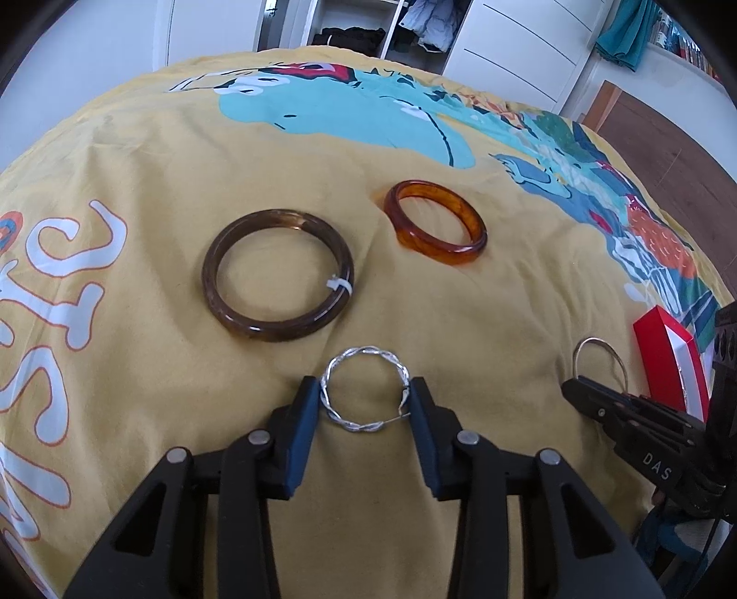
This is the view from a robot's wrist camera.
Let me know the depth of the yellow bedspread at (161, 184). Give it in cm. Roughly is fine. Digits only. 14
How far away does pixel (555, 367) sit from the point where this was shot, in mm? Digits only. 142
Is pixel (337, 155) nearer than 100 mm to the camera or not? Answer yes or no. No.
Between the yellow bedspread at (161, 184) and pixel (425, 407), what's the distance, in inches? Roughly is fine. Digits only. 8
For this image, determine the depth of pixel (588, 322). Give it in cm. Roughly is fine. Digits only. 18
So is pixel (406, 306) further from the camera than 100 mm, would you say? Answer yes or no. Yes.
